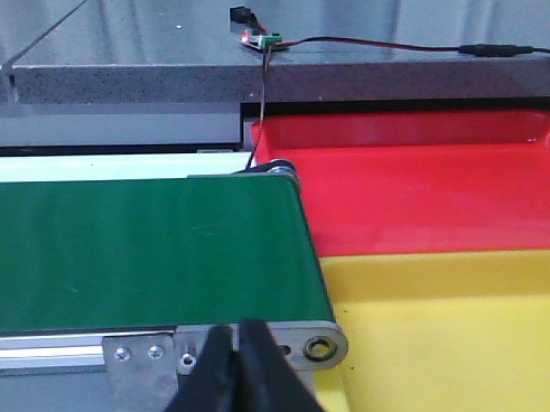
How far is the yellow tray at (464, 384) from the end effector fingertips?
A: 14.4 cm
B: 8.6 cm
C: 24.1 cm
C
